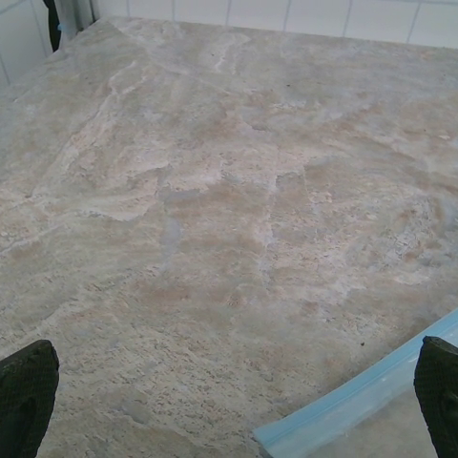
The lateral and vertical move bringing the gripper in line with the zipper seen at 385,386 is 0.058 m right and 0.046 m down.
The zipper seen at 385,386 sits 0.143 m from the camera.
